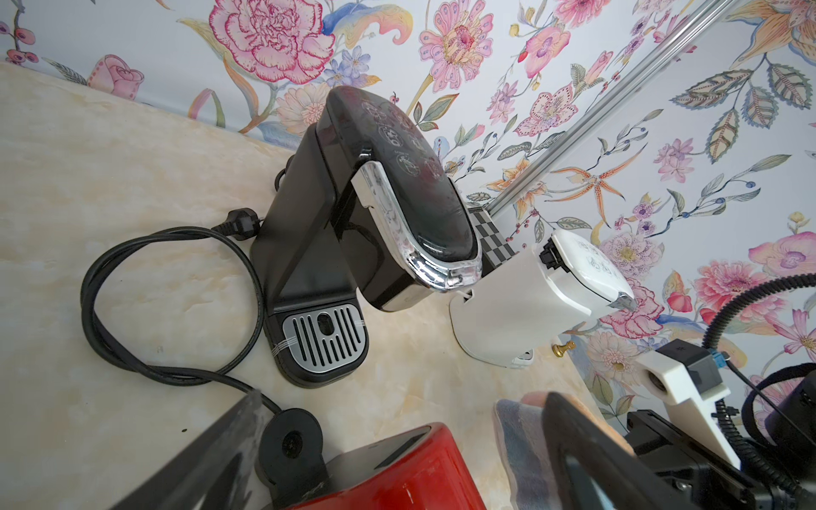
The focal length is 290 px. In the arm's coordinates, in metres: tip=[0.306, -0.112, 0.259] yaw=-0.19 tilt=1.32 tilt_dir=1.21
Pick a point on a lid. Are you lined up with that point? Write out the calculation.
Lid: pixel (372, 124)
Going straight down, the gripper lands at: (236, 500)
Offset right in the picture ≈ -0.026 m (measured in the arm's xy plane; from this camera angle, the point appears right of the landing spot)
Offset up in the picture ≈ 0.199 m
Picture right, in the arm's axes = (cos(yaw), sin(yaw)) = (cos(-0.19), sin(-0.19)) = (0.982, -0.189)
Picture up, in the arm's axes = (-sin(yaw), cos(yaw)) = (0.189, 0.982)
Move = offset right · picture right + offset up · picture up = -0.026 · (0.982, -0.189) + 0.199 · (0.189, 0.982) = (0.012, 0.200) m
Goal = tip + move = (0.306, -0.112) + (0.012, 0.200) = (0.318, 0.088) m
Length of the move = √(0.012² + 0.200²) = 0.200 m
Lined up (within 0.02 m)? 0.200 ≥ 0.02, so no
